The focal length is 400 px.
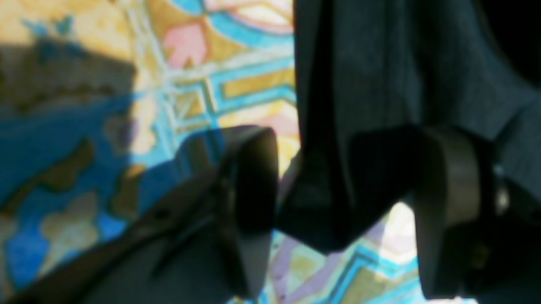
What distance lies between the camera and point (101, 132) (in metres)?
0.11

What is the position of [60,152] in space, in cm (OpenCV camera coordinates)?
(-5.0, 0.0, 11.2)

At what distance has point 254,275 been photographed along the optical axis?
0.10m

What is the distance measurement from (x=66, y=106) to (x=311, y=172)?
2.48 inches

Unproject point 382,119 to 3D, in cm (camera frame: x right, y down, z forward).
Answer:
(3.4, -1.0, 11.9)

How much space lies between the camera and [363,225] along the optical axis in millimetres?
117

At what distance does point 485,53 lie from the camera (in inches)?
4.68

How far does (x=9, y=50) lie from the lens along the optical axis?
0.356 feet

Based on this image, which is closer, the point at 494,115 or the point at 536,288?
the point at 536,288

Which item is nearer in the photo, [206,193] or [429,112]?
[206,193]

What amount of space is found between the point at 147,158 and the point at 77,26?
35mm

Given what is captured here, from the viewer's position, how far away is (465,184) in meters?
0.08

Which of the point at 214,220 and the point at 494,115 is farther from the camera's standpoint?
the point at 494,115

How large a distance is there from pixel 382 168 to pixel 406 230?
0.099ft

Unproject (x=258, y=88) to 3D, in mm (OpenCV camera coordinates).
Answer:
(-3, -18, 119)

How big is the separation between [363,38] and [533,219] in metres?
0.07

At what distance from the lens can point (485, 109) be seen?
0.377ft

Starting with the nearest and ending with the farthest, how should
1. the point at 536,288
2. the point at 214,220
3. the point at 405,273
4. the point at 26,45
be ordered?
the point at 536,288 < the point at 214,220 < the point at 26,45 < the point at 405,273

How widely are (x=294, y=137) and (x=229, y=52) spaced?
29 mm

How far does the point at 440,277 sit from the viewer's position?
82mm

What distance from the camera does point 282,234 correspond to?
0.391ft

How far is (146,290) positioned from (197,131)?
5.3cm

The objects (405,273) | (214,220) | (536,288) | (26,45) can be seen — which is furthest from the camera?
(405,273)
